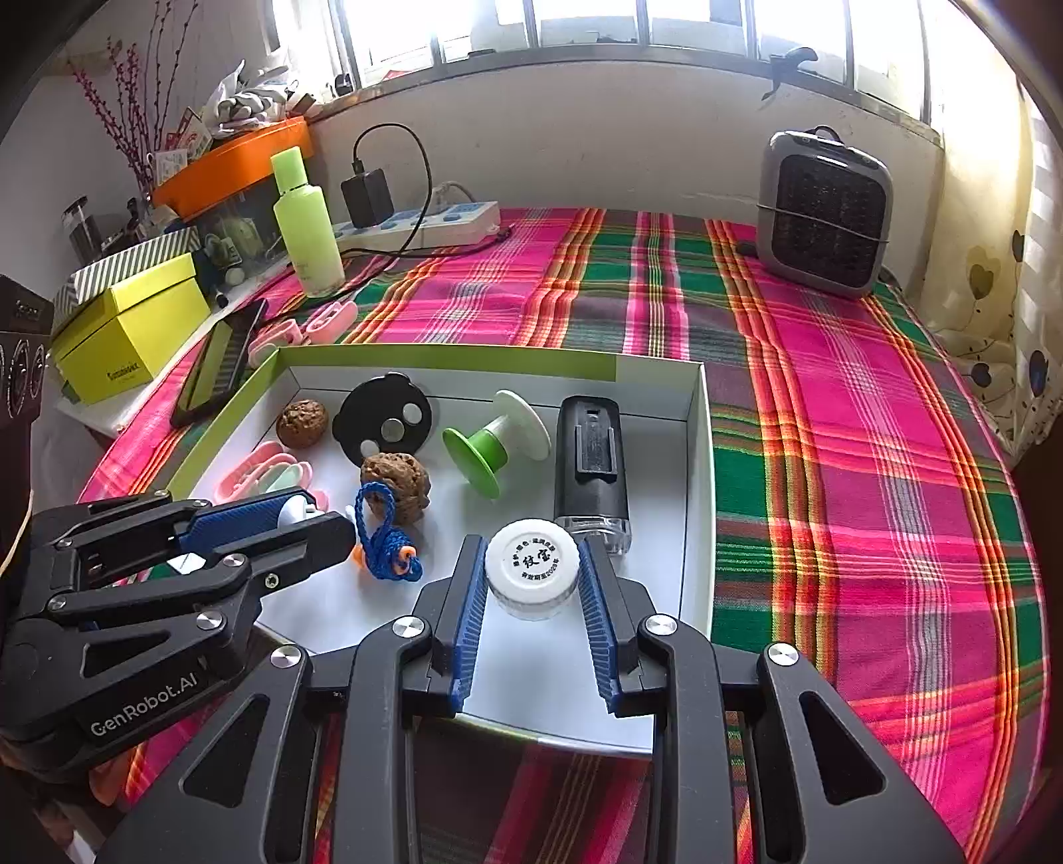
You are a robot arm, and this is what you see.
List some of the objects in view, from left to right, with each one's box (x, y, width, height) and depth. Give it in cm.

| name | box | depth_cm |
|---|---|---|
| shallow white box | [169, 344, 546, 410] | 11.8 |
| black smartphone | [170, 300, 97, 129] | 26.3 |
| green bottle | [271, 146, 74, 150] | 28.8 |
| black round disc | [332, 372, 100, 95] | 17.6 |
| white power strip | [334, 201, 166, 52] | 35.4 |
| blue cord | [354, 481, 69, 101] | 13.7 |
| gray portable heater | [757, 127, 135, 171] | 21.0 |

